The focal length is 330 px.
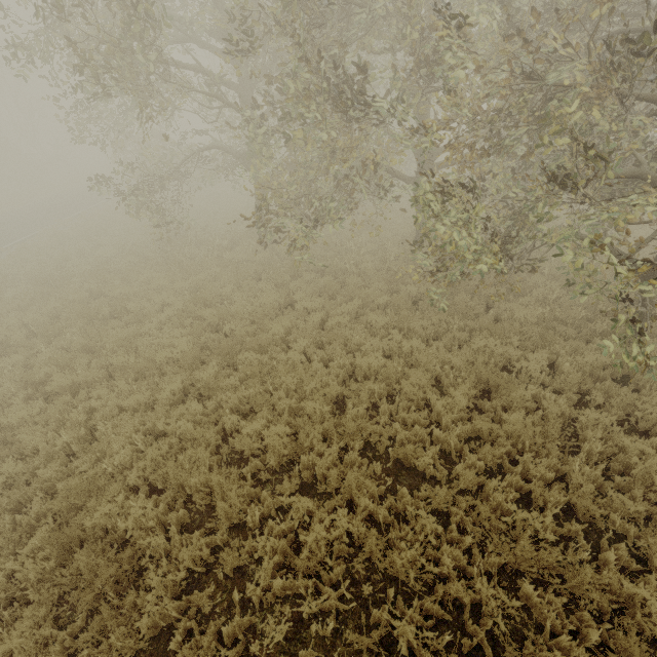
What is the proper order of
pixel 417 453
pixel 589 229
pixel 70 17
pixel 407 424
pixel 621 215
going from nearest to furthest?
pixel 589 229 < pixel 621 215 < pixel 417 453 < pixel 407 424 < pixel 70 17

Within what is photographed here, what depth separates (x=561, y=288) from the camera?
9.83 m

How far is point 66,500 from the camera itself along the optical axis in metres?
5.20

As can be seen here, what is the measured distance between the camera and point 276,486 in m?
5.37

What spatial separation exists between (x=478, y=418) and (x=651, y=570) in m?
2.75

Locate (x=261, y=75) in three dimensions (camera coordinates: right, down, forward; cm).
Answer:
(-241, -907, 1177)

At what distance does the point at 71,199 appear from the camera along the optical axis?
27.3 metres

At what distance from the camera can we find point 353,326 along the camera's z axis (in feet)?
29.3

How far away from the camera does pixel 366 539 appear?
179 inches

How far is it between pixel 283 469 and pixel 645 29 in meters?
10.0

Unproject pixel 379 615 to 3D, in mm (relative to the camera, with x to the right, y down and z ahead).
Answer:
(605, 3419, 3914)

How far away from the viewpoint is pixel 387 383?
719cm

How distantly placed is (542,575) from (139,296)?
12.6 metres

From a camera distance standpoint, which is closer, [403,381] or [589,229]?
[589,229]

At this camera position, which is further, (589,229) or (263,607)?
(263,607)

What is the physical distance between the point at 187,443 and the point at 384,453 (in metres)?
3.69

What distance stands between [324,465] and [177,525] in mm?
2450

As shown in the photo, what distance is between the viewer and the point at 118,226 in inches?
757

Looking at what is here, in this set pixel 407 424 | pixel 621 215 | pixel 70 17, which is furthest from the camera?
pixel 70 17

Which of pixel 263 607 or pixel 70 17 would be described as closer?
pixel 263 607

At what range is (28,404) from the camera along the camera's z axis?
740 cm

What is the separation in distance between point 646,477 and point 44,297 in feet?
57.1

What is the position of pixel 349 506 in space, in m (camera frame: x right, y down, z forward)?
(0.34, 2.85, 5.26)
